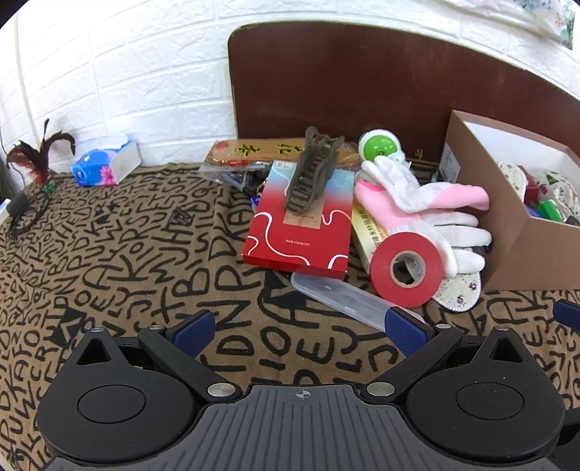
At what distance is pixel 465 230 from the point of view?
0.838 ft

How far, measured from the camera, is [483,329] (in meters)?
0.225

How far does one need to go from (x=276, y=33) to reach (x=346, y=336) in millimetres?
428

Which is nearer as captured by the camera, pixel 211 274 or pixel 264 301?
pixel 264 301

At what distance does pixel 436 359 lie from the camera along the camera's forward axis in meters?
0.072

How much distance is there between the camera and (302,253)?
261 millimetres

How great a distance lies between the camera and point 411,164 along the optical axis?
442 millimetres

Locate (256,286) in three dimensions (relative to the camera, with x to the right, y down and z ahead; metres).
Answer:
(-0.048, 0.041, 0.280)

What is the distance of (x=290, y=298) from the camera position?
0.268 meters

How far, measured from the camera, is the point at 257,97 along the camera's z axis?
402 mm

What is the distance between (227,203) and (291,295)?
0.170 meters

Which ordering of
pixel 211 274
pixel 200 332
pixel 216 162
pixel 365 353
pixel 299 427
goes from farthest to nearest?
pixel 216 162
pixel 211 274
pixel 365 353
pixel 200 332
pixel 299 427

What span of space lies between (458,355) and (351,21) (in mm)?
447

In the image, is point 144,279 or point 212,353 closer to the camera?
point 212,353

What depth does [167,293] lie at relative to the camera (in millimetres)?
272

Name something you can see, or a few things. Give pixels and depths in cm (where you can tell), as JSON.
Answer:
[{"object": "cloth", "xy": [120, 261], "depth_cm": 30.2}, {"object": "red packet", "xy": [303, 221], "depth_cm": 28.0}, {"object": "brown board", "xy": [363, 83], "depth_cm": 36.5}, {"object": "clear case", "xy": [344, 295]}, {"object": "tissue pack", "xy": [105, 165], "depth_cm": 41.1}]

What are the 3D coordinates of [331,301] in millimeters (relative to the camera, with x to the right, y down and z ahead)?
(28, 53, 256)

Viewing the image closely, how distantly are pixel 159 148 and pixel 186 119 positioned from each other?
0.317 ft
